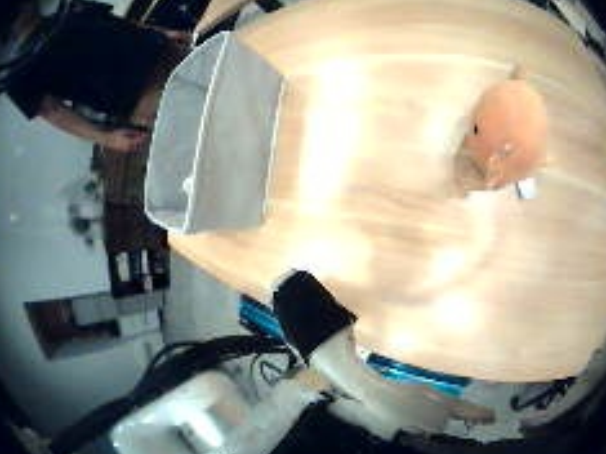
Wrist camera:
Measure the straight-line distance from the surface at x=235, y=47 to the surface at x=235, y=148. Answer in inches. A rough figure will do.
7 inches.
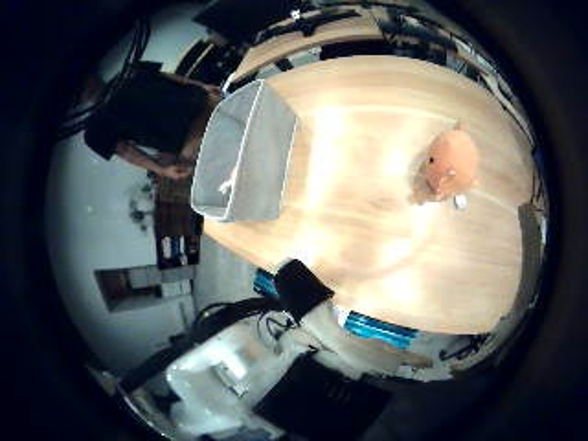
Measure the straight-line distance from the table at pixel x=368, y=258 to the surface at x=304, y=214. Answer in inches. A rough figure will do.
7 inches.
